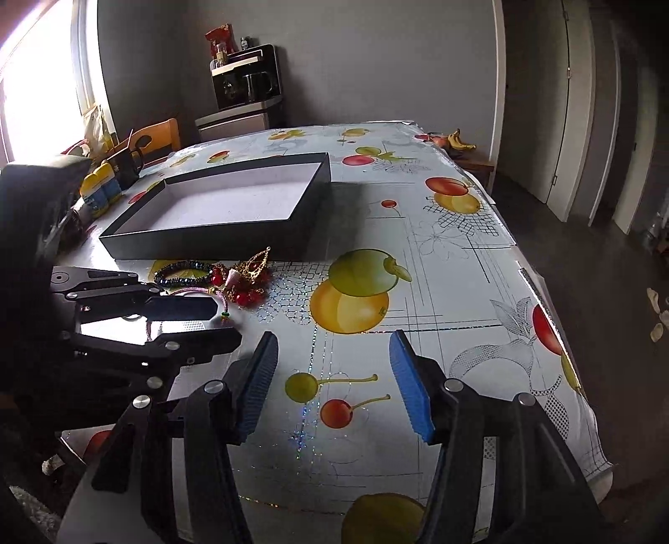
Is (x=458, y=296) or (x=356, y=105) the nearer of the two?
(x=458, y=296)

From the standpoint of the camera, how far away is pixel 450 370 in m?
0.13

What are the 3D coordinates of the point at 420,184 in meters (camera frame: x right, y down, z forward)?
(0.115, -0.116, 0.303)

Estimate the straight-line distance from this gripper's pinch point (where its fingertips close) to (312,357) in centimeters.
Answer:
2.8

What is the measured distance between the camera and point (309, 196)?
0.757 feet

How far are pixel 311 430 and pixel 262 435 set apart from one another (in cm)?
2.7

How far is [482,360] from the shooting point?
133 millimetres

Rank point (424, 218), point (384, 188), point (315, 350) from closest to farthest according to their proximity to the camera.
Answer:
point (315, 350) → point (424, 218) → point (384, 188)

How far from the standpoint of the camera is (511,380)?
11.9cm

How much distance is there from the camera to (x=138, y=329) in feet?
0.58

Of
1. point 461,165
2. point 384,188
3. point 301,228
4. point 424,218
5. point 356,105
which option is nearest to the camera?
point 301,228

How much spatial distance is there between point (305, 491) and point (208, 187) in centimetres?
40.3

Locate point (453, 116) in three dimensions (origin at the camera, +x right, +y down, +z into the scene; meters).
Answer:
(0.710, -0.922, 1.173)

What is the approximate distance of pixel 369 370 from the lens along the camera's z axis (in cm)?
14.1

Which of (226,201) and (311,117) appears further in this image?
(311,117)

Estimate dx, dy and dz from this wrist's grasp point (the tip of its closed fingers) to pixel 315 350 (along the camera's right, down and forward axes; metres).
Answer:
(-0.011, 0.010, 0.025)

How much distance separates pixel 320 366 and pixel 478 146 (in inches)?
66.15

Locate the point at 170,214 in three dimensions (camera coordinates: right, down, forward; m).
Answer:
(-0.241, -0.090, 0.325)

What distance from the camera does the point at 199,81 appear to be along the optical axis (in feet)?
3.62

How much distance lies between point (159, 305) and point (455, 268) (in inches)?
8.70

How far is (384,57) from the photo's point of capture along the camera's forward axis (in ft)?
3.27

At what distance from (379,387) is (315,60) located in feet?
5.07

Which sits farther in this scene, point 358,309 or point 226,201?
point 226,201

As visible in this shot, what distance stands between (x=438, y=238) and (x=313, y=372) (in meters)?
0.16

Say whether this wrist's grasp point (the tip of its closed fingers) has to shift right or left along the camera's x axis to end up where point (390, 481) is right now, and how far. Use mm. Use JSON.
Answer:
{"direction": "right", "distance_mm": 28}

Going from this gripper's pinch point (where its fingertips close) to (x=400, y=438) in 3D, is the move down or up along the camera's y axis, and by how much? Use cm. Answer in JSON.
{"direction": "down", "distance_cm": 4.7}

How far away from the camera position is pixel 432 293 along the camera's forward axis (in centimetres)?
17.7
